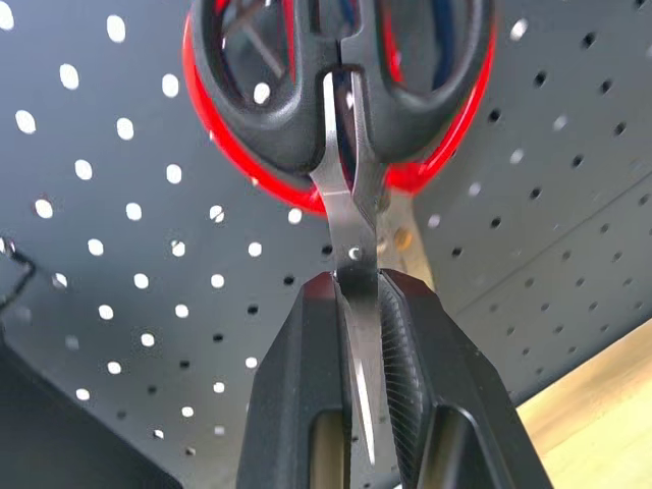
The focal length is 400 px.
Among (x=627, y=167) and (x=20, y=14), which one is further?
(x=627, y=167)

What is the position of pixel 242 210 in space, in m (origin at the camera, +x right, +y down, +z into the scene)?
(-0.033, -0.015, 0.162)

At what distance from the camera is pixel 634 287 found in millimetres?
237

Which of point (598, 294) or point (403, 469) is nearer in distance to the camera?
point (403, 469)

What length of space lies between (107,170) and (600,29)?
0.652 feet

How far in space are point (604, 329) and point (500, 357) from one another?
7.1 cm

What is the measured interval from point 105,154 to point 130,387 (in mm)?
121

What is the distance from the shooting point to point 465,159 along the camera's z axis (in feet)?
0.572

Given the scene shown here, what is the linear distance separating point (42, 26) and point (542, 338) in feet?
0.926

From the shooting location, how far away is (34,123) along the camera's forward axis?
0.450 ft

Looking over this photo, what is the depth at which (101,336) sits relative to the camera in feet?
0.604

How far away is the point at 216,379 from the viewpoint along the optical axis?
207 mm

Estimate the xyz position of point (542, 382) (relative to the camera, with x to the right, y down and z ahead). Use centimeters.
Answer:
(14.4, 9.1, 26.5)

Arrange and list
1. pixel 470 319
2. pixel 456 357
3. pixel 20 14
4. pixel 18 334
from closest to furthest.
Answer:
1. pixel 456 357
2. pixel 20 14
3. pixel 18 334
4. pixel 470 319

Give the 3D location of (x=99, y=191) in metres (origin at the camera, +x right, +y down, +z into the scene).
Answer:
(-0.085, -0.021, 0.150)

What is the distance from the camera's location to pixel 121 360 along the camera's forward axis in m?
0.193

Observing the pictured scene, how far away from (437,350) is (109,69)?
0.136 meters

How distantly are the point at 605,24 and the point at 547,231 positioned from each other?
0.093 meters

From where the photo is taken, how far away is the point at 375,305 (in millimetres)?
100

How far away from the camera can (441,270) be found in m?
0.202

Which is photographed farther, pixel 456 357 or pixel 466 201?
pixel 466 201

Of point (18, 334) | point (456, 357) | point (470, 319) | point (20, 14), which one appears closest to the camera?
point (456, 357)

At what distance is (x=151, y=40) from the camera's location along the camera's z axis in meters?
0.131
